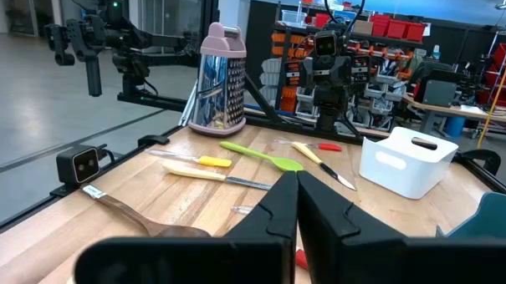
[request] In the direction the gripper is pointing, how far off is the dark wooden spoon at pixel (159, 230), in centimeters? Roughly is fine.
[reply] 17
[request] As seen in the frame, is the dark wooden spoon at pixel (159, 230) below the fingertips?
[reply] Yes
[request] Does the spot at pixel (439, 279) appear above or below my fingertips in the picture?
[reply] Below
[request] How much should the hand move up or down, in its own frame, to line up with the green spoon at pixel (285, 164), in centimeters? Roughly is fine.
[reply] down 19
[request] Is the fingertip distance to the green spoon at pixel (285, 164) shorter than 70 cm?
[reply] Yes
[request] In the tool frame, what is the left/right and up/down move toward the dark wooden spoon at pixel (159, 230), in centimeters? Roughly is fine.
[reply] left 14; down 17
